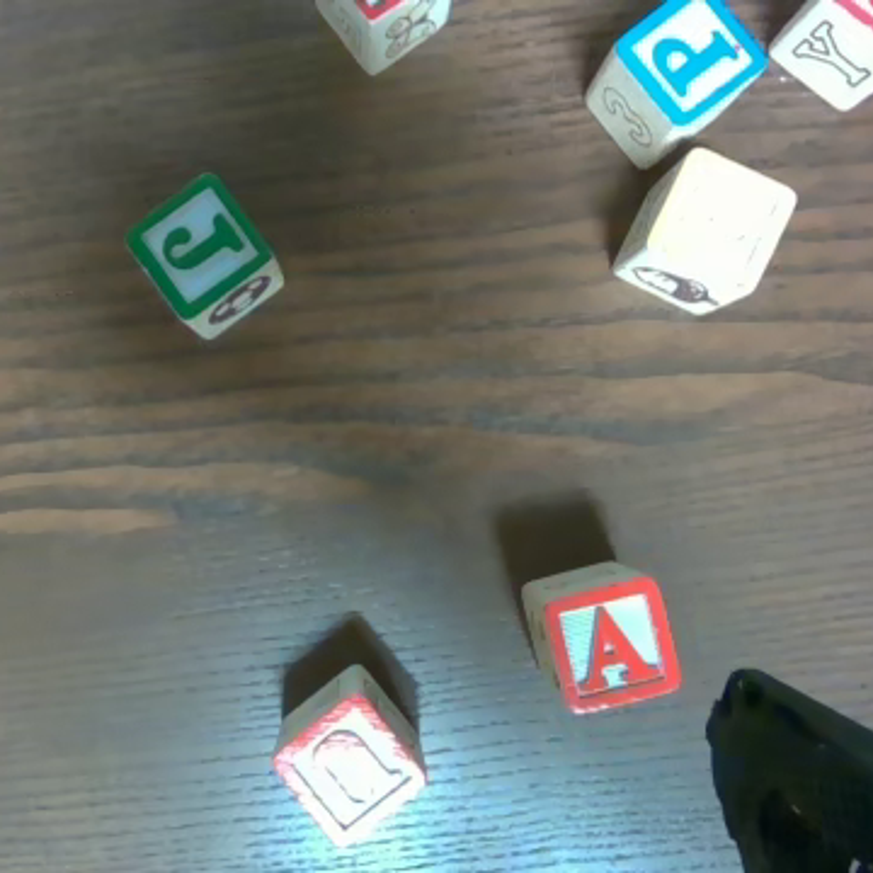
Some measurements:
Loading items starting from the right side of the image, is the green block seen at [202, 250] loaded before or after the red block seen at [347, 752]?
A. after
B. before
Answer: A.
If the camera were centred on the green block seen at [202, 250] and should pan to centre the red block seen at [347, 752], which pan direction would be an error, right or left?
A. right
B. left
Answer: B.
